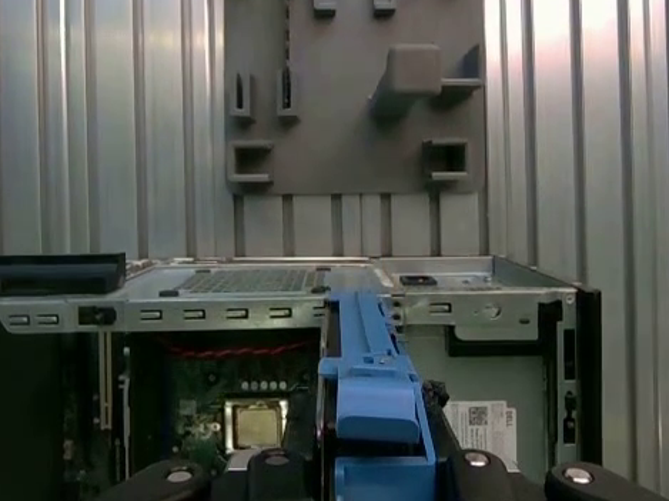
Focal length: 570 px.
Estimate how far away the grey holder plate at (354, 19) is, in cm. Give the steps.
Physical size ≈ 20.0 cm
Edges: (226, 58), (484, 54)
Size in the image = sqrt((484 - 226)^2 + (58 - 54)^2) = 258 px
Depth = focal length * physical size / size in the image = 570 * 20.0 / 258 = 44.2 cm
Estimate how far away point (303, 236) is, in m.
0.455
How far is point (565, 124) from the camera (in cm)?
45.8
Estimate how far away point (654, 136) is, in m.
0.457
